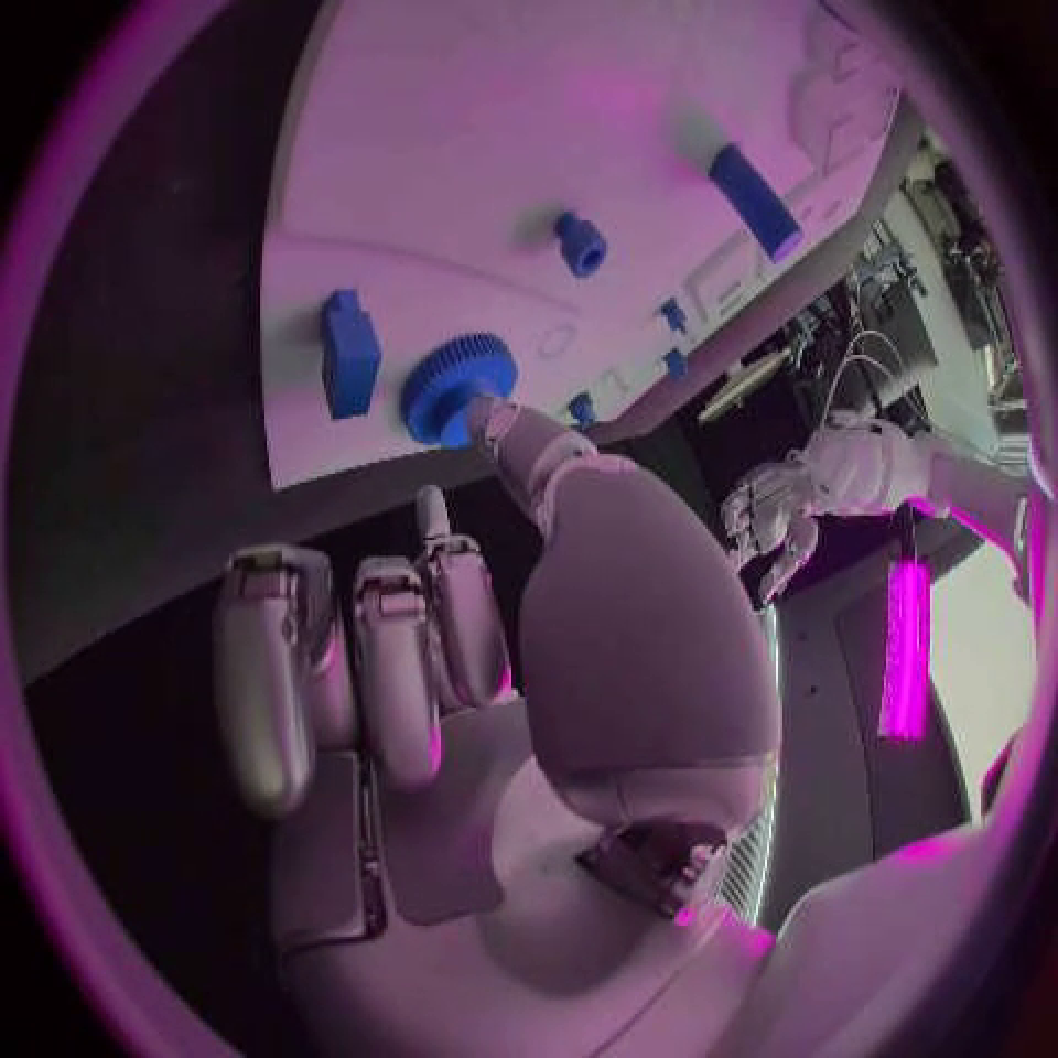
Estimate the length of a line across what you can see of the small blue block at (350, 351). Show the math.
Real span ≈ 3.3 cm
Edges: (346, 289), (355, 416)
Apparent span = √((355 − 346)² + (416 − 289)²) = 127 px
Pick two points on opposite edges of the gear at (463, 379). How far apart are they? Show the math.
Real span ≈ 5.4 cm
Edges: (412, 436), (499, 340)
Apparent span = √((499 − 412)² + (436 − 340)²) = 130 px
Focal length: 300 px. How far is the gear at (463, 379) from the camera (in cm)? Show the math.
Depth = focal length × real span ÷ apparent span = 300 × 5.4 ÷ 130 = 12.5 cm
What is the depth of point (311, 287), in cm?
6.3
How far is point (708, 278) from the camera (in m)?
0.152
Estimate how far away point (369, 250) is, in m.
0.064
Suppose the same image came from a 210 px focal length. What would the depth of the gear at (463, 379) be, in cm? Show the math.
Depth = focal length × real span ÷ apparent span = 210 × 5.4 ÷ 130 = 8.7 cm
